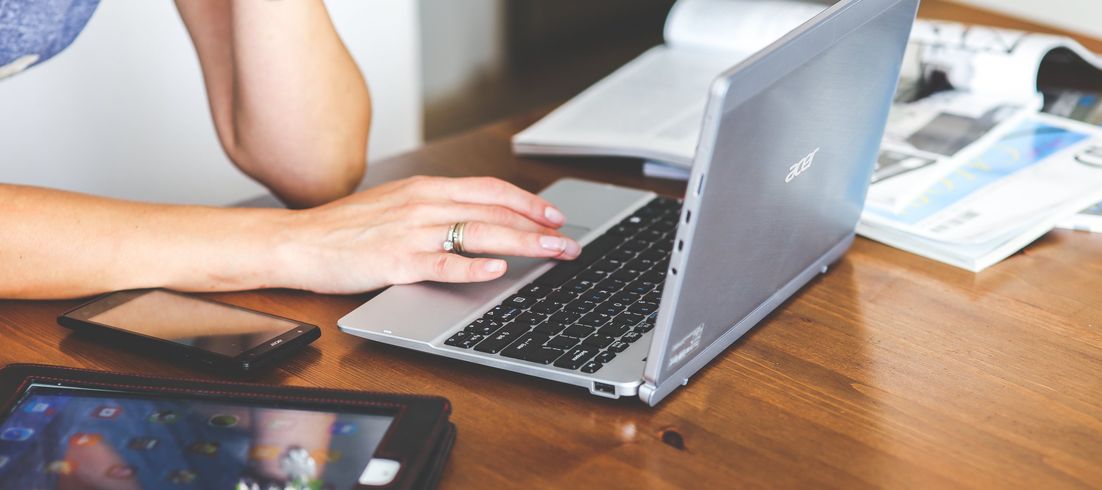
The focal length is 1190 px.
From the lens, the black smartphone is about 67.0 cm away.
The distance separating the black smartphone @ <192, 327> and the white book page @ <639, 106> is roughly 45.0 cm.
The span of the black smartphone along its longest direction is 14.6 cm.
